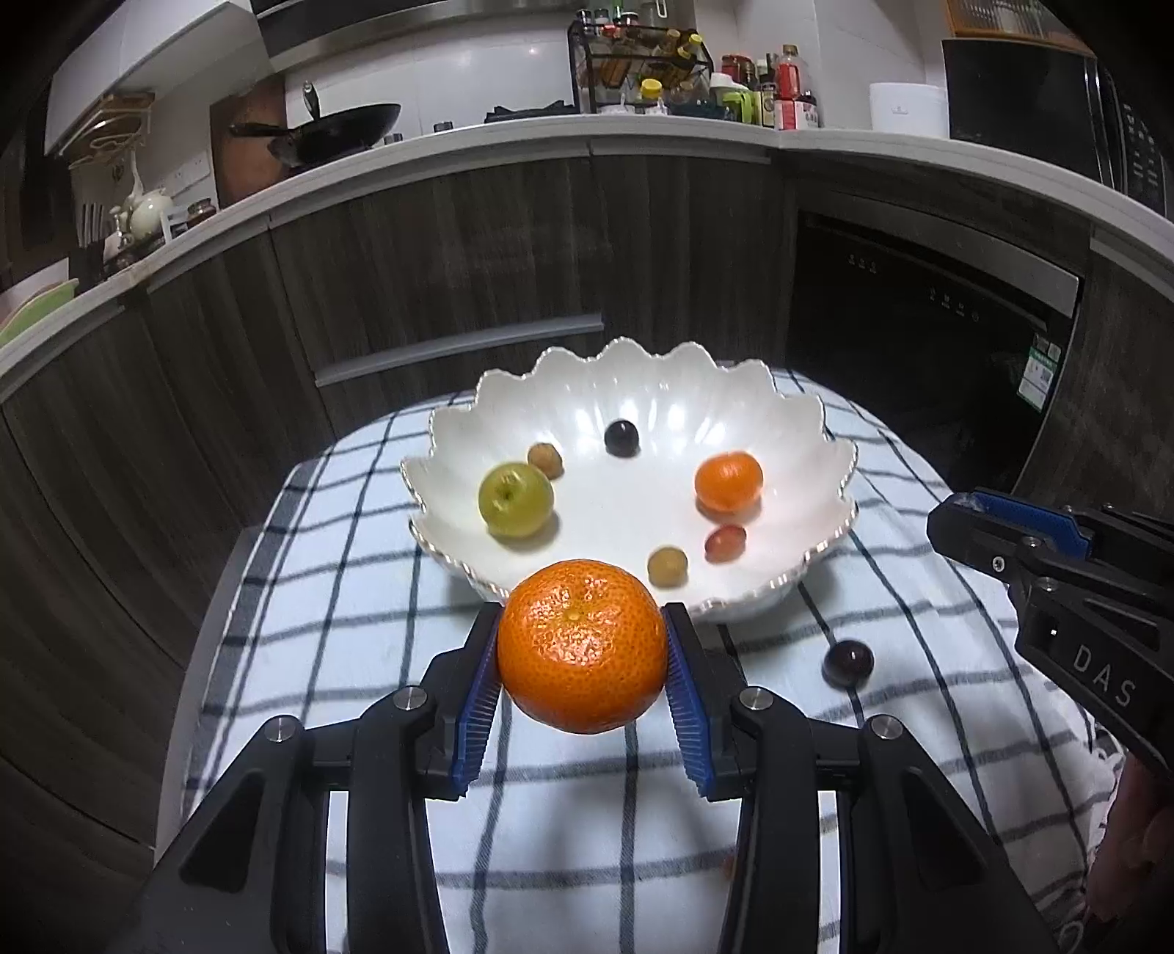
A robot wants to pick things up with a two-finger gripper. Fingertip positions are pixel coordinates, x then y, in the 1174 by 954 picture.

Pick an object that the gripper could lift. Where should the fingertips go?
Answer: [[685, 487], [768, 510]]

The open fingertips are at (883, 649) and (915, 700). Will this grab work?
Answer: No

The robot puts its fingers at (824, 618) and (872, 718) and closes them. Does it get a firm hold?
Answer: No

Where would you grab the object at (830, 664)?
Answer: [[833, 635], [860, 700]]

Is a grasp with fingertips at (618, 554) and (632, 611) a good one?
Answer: No

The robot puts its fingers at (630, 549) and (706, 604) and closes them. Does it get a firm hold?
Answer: Yes

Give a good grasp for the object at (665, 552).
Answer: [[629, 574], [704, 574]]

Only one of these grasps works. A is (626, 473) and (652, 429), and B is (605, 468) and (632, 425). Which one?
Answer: B

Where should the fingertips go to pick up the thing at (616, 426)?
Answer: [[596, 443], [649, 443]]

